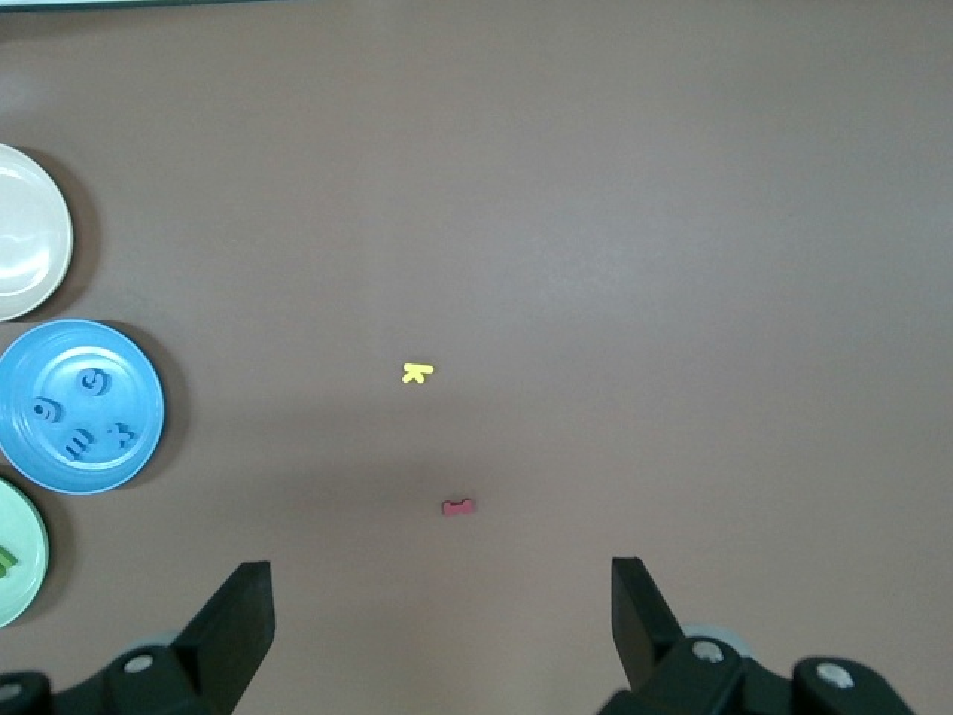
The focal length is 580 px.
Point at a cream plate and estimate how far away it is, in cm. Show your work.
Location: (30, 231)
Endpoints: (37, 164), (37, 307)
Apparent size = 307 - 164 = 143 px
Real size ≈ 15.7 cm
Distance = focal length · real size / apparent size = 580 · 15.7 / 143 = 63.7 cm
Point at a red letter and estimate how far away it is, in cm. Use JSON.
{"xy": [460, 508], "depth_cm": 66.3}
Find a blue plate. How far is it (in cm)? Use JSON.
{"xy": [78, 407], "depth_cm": 66.0}
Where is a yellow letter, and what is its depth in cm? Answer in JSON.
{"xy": [419, 371], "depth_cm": 65.1}
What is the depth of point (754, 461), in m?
0.655
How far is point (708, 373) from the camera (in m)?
0.649
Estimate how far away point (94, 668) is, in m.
0.689
